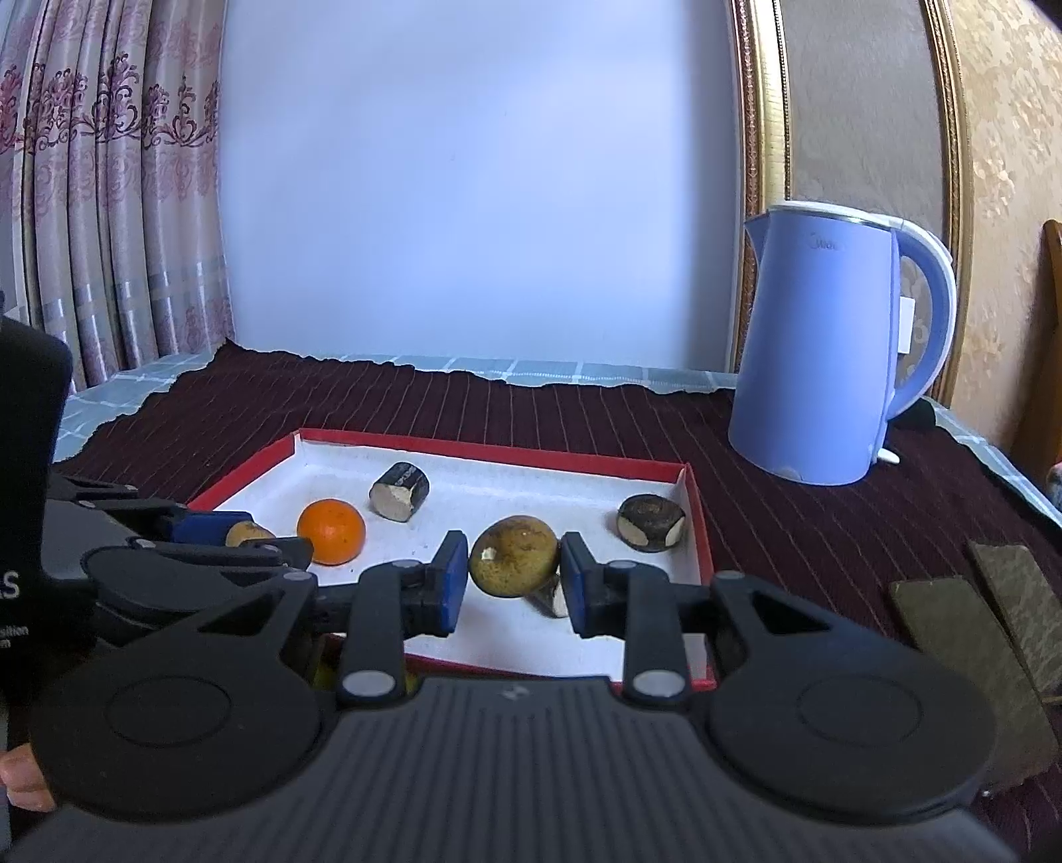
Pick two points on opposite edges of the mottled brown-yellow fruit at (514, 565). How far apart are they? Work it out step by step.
True size ≈ 2.3 cm
Endpoints: (514, 516), (514, 597)
Size in pixels = 597 - 516 = 81 px
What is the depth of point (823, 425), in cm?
35.7
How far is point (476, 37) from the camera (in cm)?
74.2
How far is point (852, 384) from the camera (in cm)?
34.2
